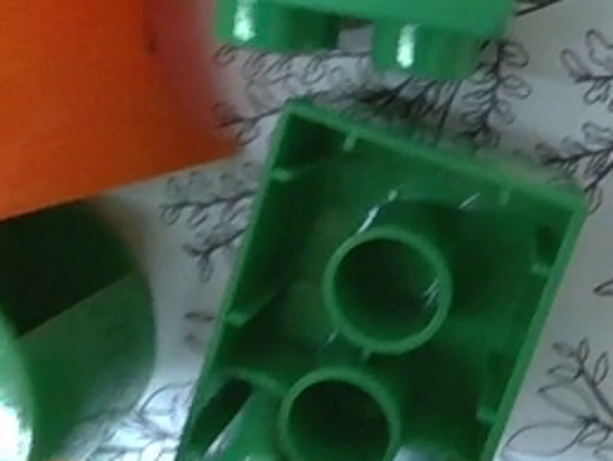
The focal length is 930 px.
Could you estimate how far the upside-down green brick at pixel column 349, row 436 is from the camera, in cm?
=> 10.4
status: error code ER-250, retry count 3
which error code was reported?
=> The reported error code is ER-250.
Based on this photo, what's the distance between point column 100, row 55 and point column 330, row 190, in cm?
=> 3.0
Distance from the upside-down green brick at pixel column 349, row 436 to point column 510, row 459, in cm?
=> 2.6
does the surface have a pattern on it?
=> Yes, leafy line drawings
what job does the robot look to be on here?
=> Probably picking up or sorting toy bricks
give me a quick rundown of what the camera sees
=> A green toy brick lies with its hollow underside facing the camera, on a white surface with black leafy line drawings. Part of another green piece with studs shows at the top. There's a blurry orange object at the upper left and a rounded green one at the lower left.
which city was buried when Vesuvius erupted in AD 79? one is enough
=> Pompeii was buried in that eruption.
